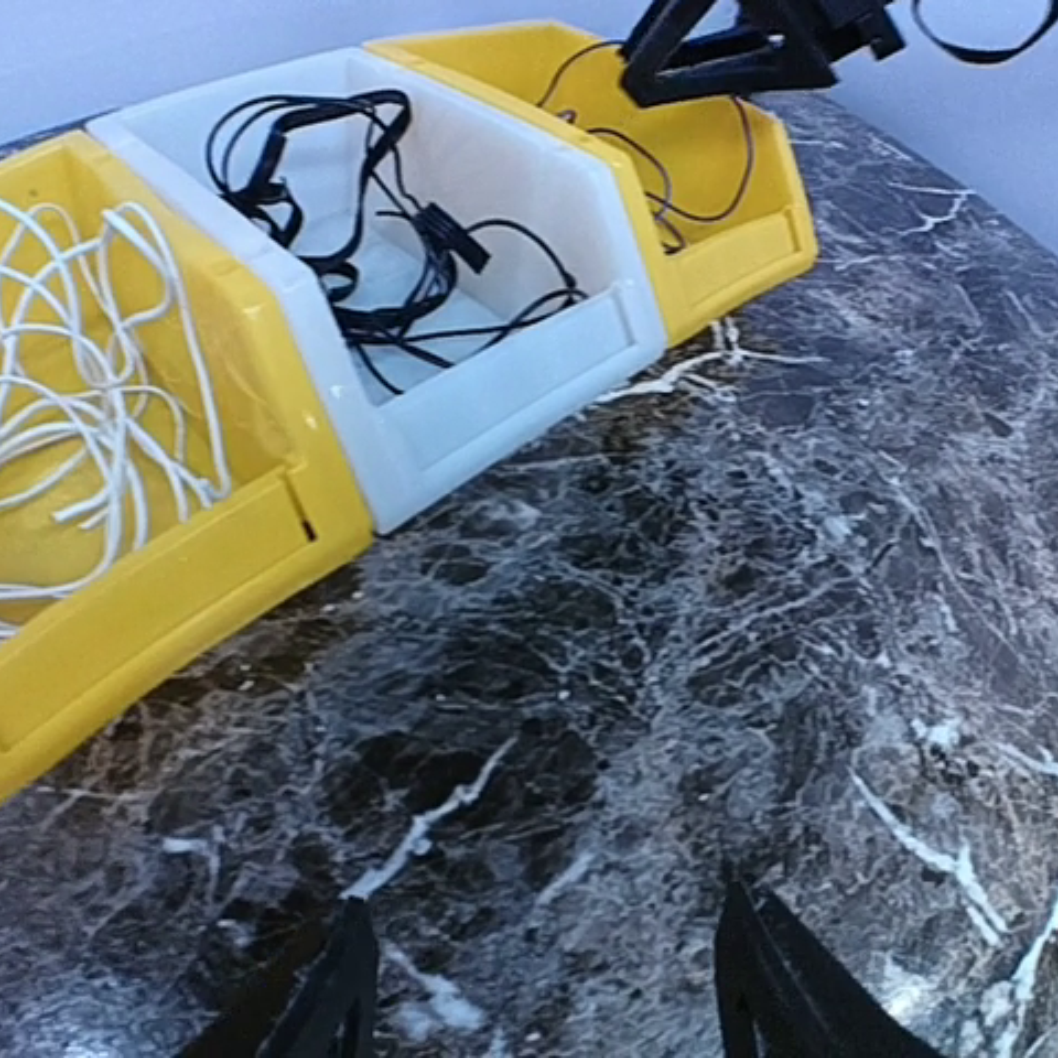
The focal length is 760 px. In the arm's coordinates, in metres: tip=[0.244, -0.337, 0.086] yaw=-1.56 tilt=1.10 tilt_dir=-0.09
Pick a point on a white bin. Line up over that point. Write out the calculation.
White bin: at (505, 397)
Going straight down, the gripper lands at: (488, 977)
Gap right in the image ≈ -0.002 m
Gap up in the image ≈ 0.143 m
Image right, in the arm's axes = (cos(yaw), sin(yaw)) = (cos(-1.56), sin(-1.56)) = (0.011, -1.000)
Image up, in the arm's axes = (-sin(yaw), cos(yaw)) = (1.000, 0.011)
Move = gap right · image right + gap up · image up = -0.002 · (0.011, -1.000) + 0.143 · (1.000, 0.011) = (0.143, 0.004) m
Goal = tip + move = (0.244, -0.337) + (0.143, 0.004) = (0.387, -0.333) m
Distance to move = √(0.143² + 0.004²) = 0.143 m
Already lined up (within 0.02 m)? 0.143 ≥ 0.02, so no
